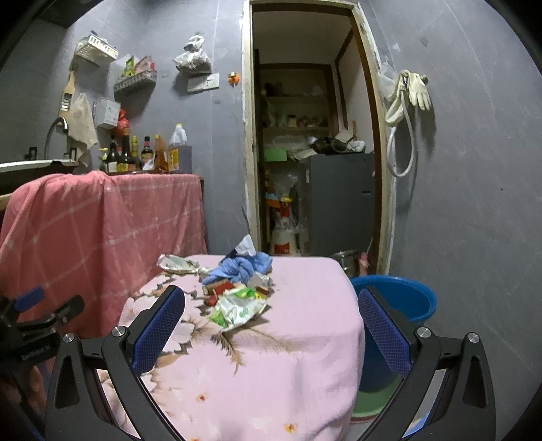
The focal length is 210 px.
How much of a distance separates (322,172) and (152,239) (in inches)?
43.65

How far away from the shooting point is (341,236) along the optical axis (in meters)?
1.39

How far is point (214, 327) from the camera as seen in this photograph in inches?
11.16

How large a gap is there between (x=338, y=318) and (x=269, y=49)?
7.729 ft

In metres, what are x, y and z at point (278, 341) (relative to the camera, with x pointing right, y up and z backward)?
(0.014, -0.162, -0.262)

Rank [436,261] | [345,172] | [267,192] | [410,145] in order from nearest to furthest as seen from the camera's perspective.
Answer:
[436,261] → [410,145] → [345,172] → [267,192]

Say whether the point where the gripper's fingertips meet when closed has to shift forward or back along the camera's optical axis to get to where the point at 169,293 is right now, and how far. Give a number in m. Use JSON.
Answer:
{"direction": "back", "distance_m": 0.035}

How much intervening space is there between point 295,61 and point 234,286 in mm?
2523

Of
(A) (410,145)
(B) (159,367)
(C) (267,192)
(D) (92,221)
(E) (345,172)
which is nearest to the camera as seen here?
(B) (159,367)

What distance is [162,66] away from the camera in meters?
0.82

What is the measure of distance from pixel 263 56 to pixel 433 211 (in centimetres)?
219.3

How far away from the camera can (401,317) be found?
0.235 feet

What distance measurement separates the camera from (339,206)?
1348 millimetres

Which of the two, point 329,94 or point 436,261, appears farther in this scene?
point 329,94

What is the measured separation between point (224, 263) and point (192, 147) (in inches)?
29.20

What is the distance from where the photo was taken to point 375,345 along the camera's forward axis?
371mm

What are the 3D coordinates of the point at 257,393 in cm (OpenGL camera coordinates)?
(-1.3, -18.8, -17.8)

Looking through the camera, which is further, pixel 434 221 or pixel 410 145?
pixel 410 145

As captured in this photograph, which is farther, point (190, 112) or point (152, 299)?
point (190, 112)

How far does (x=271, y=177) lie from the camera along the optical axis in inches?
84.12

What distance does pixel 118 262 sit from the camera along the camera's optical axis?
0.34m

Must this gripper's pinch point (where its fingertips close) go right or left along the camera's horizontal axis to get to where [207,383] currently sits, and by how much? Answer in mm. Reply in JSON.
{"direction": "left", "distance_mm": 74}

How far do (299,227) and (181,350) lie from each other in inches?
64.37

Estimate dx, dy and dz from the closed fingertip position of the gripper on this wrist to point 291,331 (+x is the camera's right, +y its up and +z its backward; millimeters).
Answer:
(32, -117, -147)

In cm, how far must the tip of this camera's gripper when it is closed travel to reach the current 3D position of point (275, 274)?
36.1

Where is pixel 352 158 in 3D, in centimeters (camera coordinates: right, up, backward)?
(56.8, 45.6, -128.4)

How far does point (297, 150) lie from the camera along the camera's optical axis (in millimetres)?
2074
